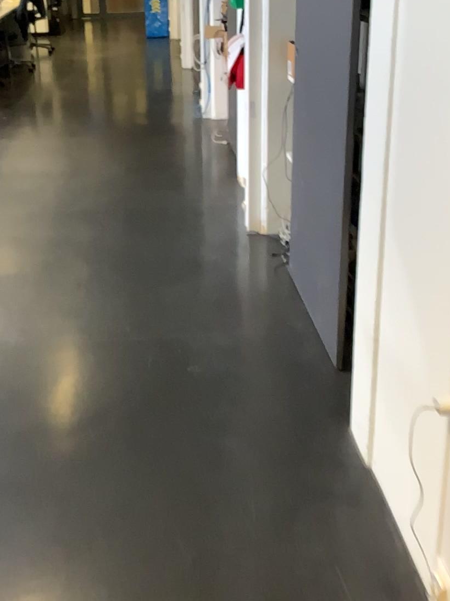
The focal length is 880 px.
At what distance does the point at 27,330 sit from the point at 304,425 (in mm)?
1317

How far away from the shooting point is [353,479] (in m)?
2.68

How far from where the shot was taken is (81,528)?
2471 millimetres

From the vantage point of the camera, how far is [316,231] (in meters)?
3.42

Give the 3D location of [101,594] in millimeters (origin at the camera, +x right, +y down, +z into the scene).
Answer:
(-310, 738, 2221)

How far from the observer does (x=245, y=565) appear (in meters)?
2.32

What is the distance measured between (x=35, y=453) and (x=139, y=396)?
1.56 feet

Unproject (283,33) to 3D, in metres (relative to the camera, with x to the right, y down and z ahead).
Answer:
(0.28, -1.30, 4.31)

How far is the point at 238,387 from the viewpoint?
10.5 ft

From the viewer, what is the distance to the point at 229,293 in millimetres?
4018

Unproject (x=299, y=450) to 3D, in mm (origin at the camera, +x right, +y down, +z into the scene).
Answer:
(237, 475, 2834)

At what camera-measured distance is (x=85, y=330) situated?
366 centimetres

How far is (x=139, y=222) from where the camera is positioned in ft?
16.2

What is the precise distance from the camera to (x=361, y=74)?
2.80 metres
